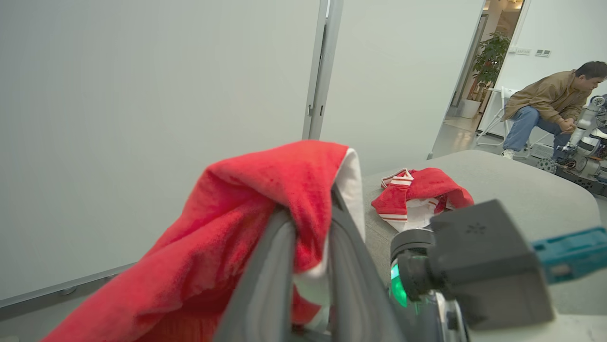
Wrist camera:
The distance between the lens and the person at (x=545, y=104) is 196 cm.
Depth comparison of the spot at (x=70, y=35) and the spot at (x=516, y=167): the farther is the spot at (x=516, y=167).
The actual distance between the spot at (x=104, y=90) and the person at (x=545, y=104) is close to 300 cm.
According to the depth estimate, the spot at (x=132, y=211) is 54 cm from the camera.
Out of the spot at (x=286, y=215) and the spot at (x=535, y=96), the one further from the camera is the spot at (x=535, y=96).
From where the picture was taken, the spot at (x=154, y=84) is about 47 cm away.
